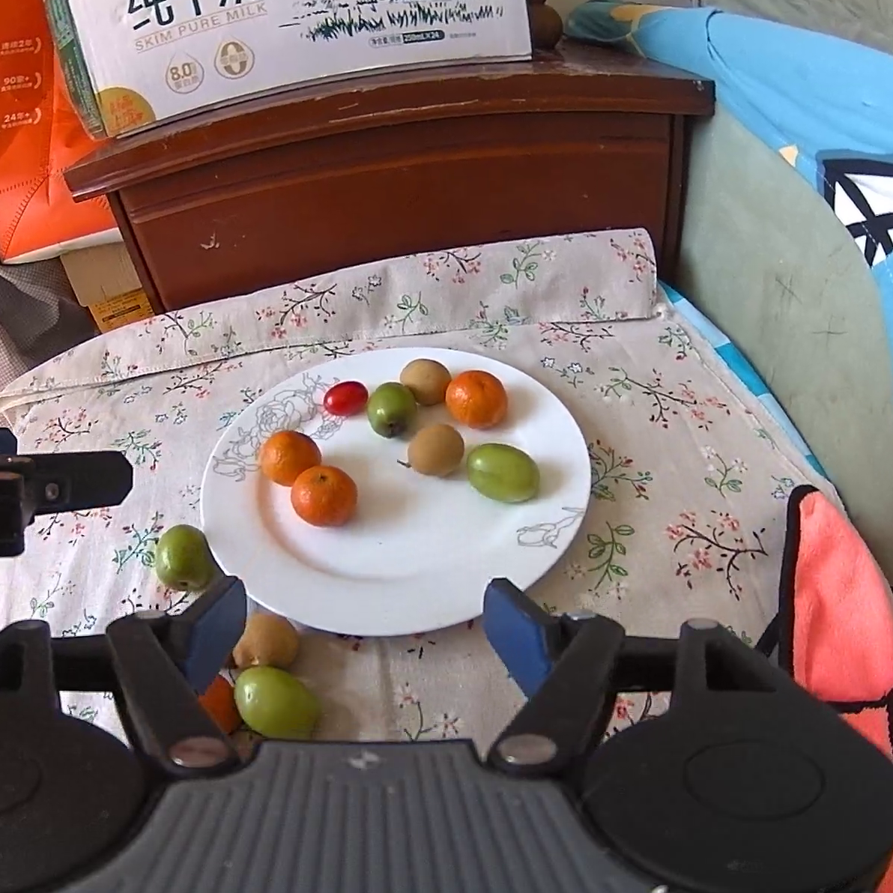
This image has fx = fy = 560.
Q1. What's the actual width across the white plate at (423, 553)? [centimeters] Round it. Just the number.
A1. 20

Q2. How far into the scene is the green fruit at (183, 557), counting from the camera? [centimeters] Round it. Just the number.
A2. 26

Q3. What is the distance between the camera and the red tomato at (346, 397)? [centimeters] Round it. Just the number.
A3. 33

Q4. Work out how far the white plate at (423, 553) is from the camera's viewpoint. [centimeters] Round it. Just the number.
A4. 26

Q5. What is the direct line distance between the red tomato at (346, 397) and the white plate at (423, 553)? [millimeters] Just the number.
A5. 112

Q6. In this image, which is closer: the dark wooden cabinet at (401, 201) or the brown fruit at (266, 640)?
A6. brown fruit

